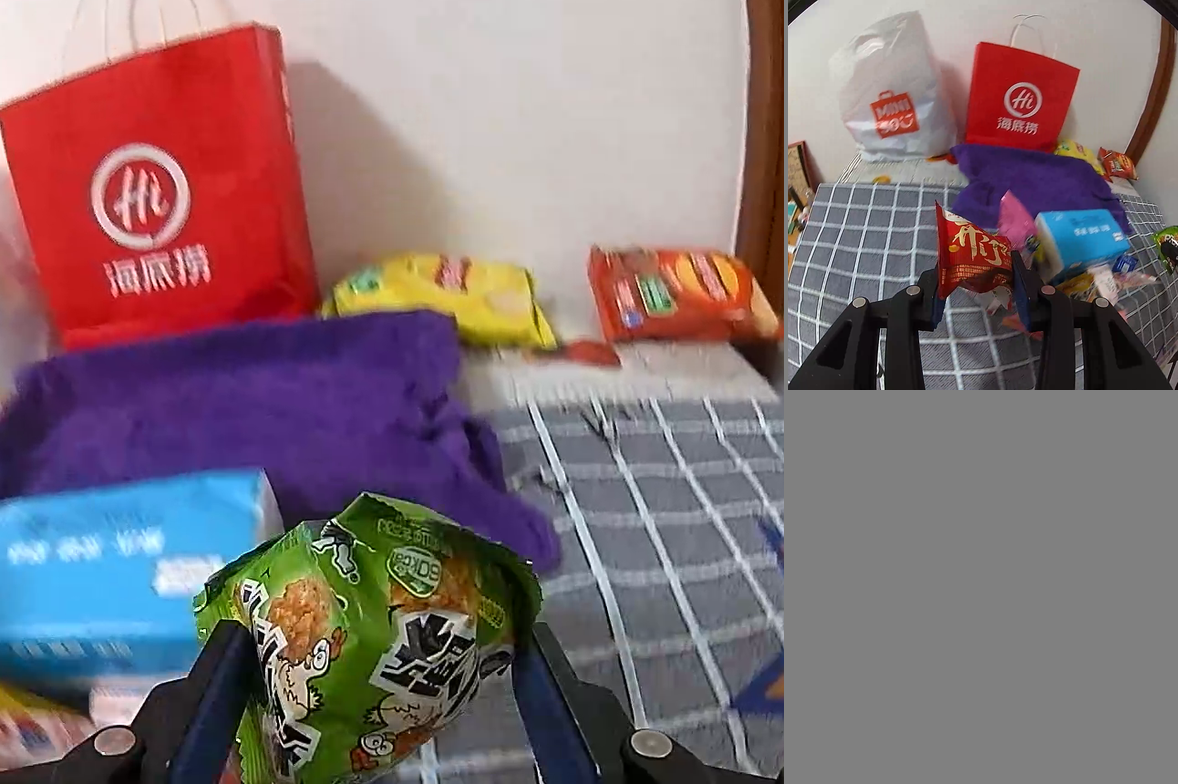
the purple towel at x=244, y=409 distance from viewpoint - 38.4 centimetres.
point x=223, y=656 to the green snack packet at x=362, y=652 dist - 2.5 centimetres.
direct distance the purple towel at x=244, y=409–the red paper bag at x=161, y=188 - 18.7 centimetres.
